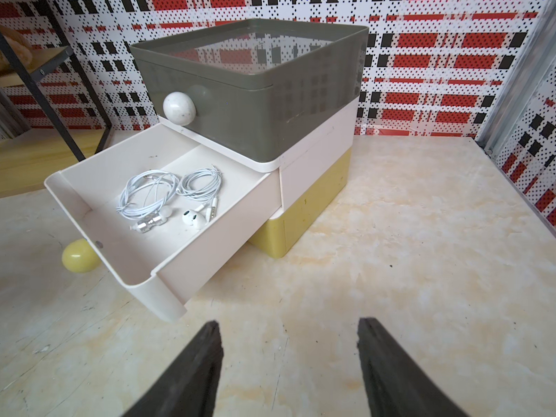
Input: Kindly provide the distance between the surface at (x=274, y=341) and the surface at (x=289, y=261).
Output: They're about 3.7 in apart.
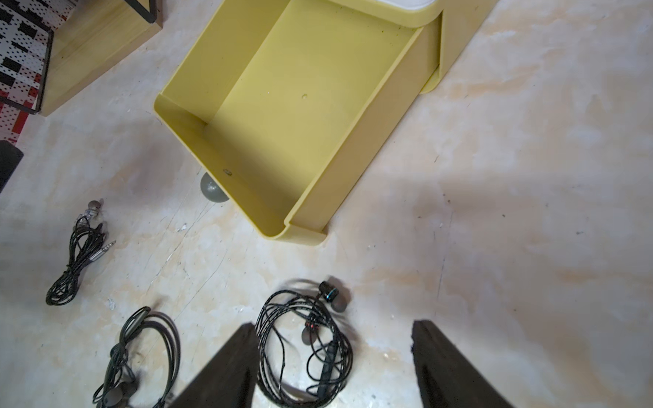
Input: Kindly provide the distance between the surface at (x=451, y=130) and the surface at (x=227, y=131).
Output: They're about 8.8 in apart.
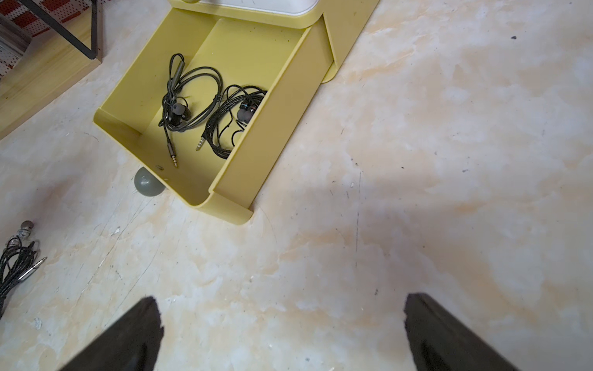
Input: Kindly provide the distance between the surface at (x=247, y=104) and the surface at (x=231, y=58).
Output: They're about 3.4 in apart.
